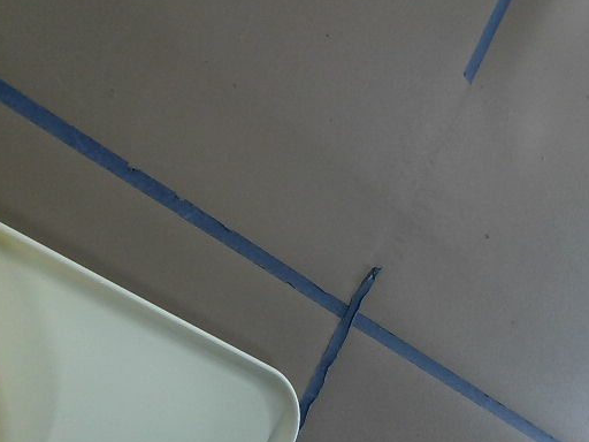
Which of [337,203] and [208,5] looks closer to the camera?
[208,5]

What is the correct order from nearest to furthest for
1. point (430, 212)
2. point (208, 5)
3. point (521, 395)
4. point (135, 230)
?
point (135, 230), point (208, 5), point (430, 212), point (521, 395)

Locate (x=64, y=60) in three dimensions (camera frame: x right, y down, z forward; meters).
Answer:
(-0.122, -0.086, 0.292)

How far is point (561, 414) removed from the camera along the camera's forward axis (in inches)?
17.05

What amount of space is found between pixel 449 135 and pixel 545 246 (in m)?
0.132

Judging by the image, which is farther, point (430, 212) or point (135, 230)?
point (430, 212)

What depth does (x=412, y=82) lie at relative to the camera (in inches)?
15.33

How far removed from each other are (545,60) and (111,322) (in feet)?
1.317

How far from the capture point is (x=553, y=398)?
430 millimetres

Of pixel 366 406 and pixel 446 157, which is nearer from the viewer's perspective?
pixel 366 406

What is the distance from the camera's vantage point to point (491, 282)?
410mm

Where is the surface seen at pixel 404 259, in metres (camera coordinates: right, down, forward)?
(0.078, 0.027, 0.376)

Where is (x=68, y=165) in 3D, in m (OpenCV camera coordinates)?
(-0.120, -0.030, 0.289)

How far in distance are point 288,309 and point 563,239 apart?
0.260 m

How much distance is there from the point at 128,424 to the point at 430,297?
0.217 metres

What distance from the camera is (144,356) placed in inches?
11.63

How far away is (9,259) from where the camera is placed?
272 millimetres

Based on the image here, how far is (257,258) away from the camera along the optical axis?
330mm

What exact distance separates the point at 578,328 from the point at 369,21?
1.012 ft

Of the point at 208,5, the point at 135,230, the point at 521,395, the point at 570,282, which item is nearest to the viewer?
the point at 135,230

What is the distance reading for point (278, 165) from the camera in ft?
1.117

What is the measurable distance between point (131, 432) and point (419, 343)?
0.651 ft

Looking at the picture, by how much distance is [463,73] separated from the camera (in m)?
0.411
